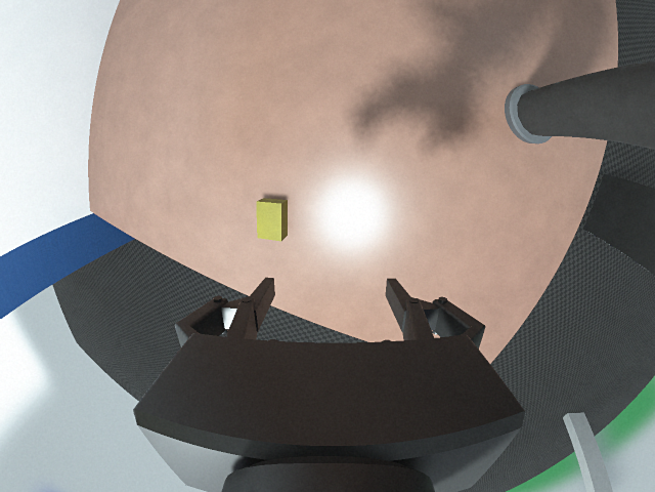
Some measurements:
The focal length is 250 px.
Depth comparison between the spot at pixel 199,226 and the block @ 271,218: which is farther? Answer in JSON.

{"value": "spot at pixel 199,226"}

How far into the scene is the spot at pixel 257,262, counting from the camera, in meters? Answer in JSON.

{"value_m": 0.451}

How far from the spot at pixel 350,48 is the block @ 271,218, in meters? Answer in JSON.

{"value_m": 0.284}

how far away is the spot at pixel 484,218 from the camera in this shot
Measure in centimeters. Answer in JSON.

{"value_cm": 33.6}

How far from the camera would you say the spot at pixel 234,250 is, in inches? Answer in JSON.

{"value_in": 17.8}

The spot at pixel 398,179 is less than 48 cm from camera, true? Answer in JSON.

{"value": true}

